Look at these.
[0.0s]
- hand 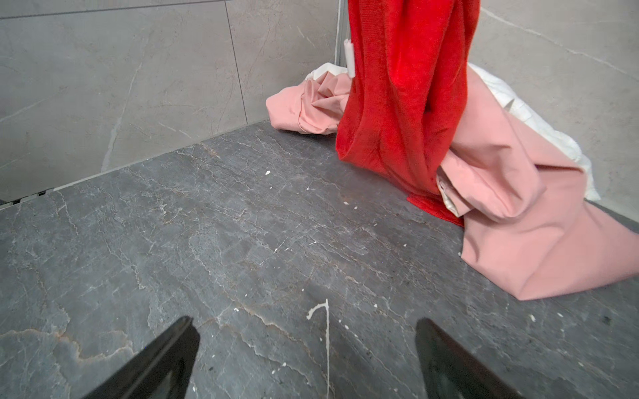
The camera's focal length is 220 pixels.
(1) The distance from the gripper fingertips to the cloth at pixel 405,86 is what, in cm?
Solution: 16.8
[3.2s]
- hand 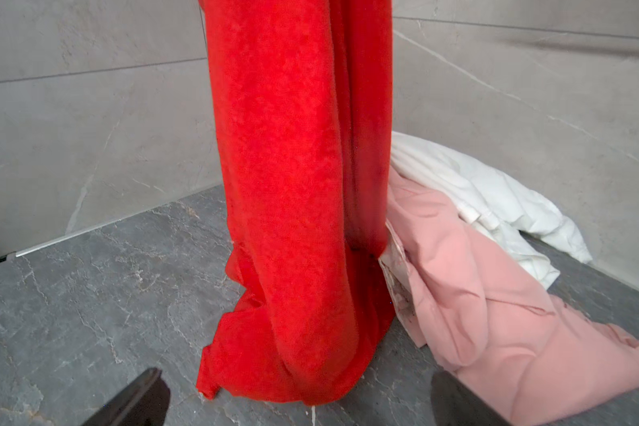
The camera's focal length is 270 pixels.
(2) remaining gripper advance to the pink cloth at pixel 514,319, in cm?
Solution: 9.9
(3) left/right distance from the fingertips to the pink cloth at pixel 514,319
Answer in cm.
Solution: 17.6 right
